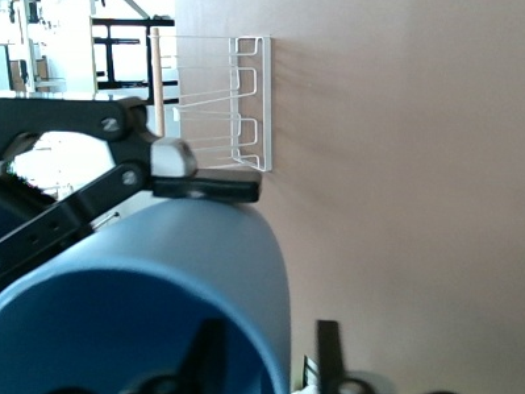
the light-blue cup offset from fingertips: 5.9cm to the left, 0.4cm up, 1.8cm forward.
